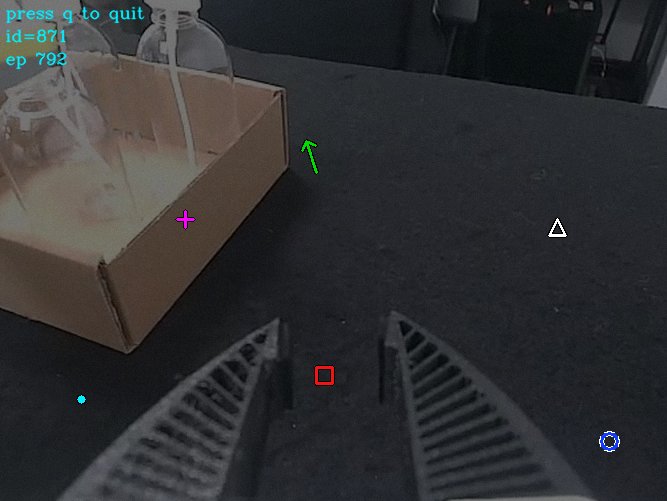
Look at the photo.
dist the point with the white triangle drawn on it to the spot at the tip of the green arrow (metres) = 0.153
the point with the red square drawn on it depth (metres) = 0.237
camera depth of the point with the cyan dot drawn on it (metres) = 0.231
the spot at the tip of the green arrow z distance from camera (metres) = 0.365
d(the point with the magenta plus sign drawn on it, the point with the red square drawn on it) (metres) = 0.086
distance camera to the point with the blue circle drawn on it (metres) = 0.214
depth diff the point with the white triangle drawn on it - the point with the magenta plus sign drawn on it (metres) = 0.050
